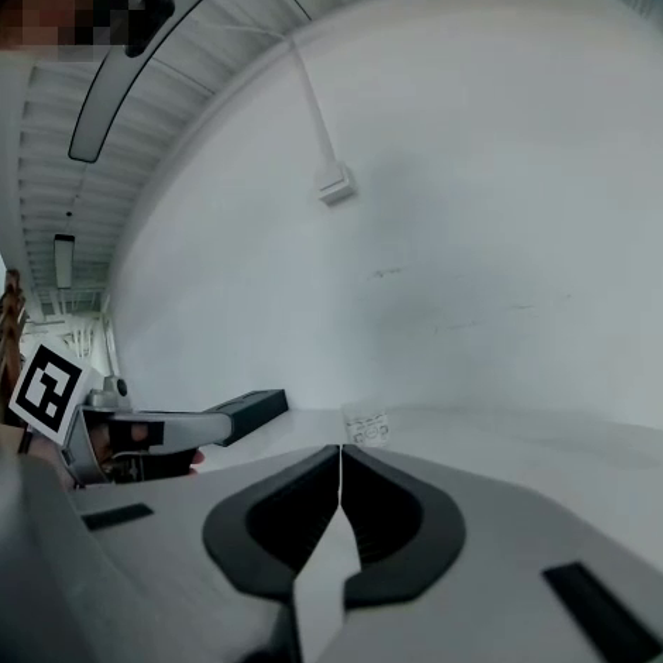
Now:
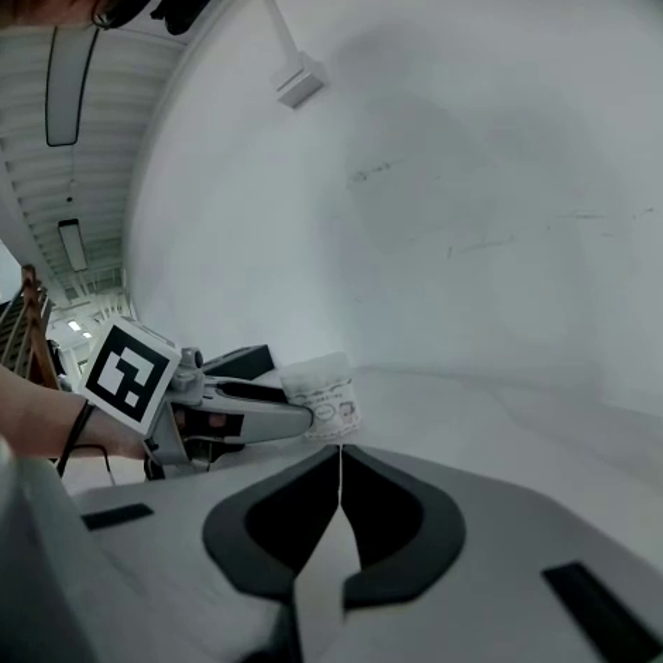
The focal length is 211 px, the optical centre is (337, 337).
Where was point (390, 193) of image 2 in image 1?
[399, 288]
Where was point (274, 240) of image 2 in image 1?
[303, 306]
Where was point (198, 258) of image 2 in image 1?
[214, 305]
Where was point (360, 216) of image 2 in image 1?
[377, 300]
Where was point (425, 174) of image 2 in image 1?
[423, 278]
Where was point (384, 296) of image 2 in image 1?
[391, 356]
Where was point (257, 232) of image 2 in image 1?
[287, 296]
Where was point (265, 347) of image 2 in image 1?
[282, 391]
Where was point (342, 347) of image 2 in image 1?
[355, 392]
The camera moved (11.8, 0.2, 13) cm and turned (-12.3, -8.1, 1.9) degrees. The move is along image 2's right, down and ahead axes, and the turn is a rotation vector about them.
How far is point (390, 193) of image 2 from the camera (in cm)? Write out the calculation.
Same point in image 1: (399, 288)
Lens distortion: too large to triangulate
Depth by eye ≈ 27.1 cm
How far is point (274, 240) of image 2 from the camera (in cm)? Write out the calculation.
Same point in image 1: (303, 306)
Lens distortion: too large to triangulate
Depth by eye ≈ 42.4 cm
